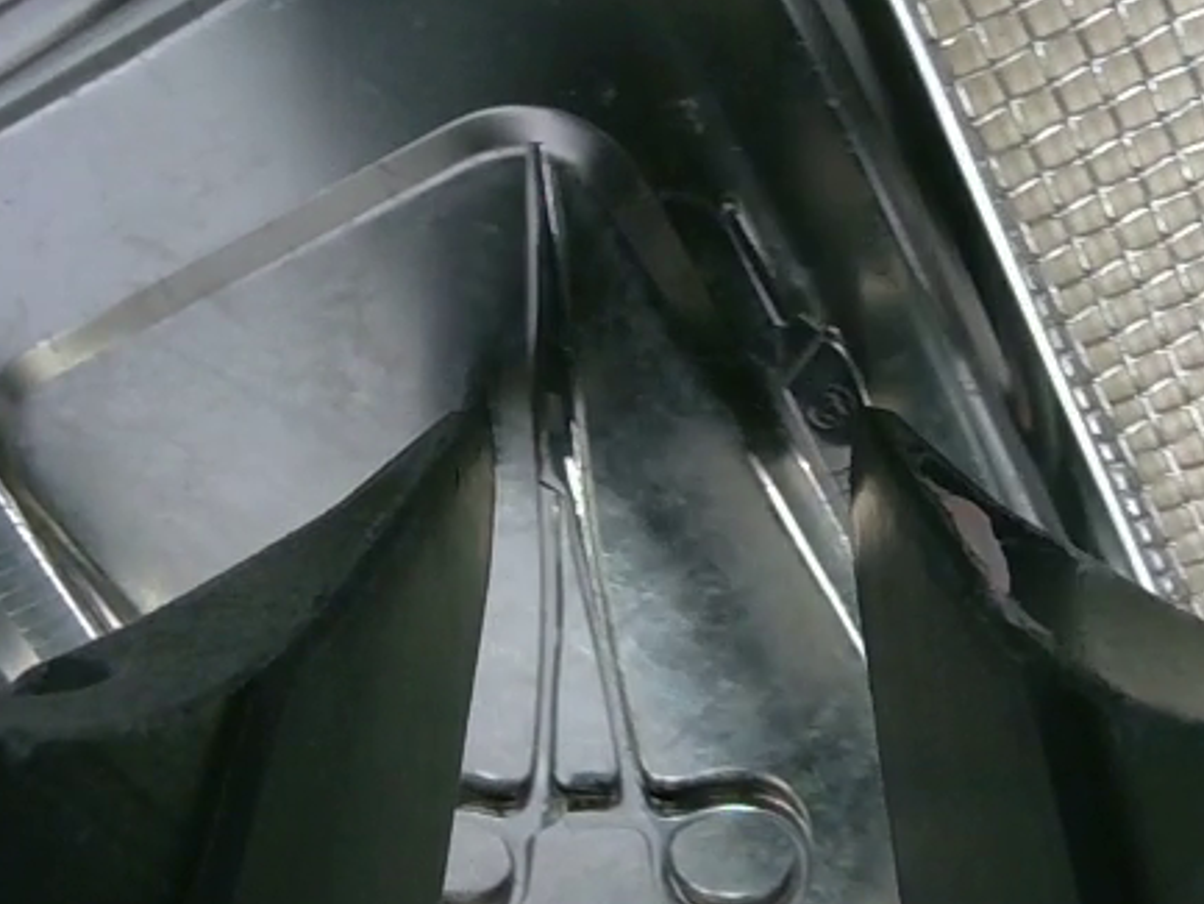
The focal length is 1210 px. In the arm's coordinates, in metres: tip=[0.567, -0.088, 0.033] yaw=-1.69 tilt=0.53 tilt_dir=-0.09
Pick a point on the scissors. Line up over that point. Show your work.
Scissors: at (618, 799)
Where the gripper would land: (670, 402)
Error right in the image ≈ -0.009 m
Error up in the image ≈ -0.069 m
Image right, in the arm's axes = (cos(yaw), sin(yaw)) = (cos(-1.69), sin(-1.69)) = (-0.119, -0.993)
Image up, in the arm's axes = (-sin(yaw), cos(yaw)) = (0.993, -0.119)
Move = error right * image right + error up * image up = -0.009 * (-0.119, -0.993) + (-0.069) * (0.993, -0.119) = (-0.067, 0.017) m
Goal = tip + move = (0.567, -0.088) + (-0.067, 0.017) = (0.500, -0.071) m
Distance to move = sqrt((-0.067)^2 + 0.017^2) = 0.069 m
Lined up to begin with (within 0.02 m)? 0.069 >= 0.02, so no
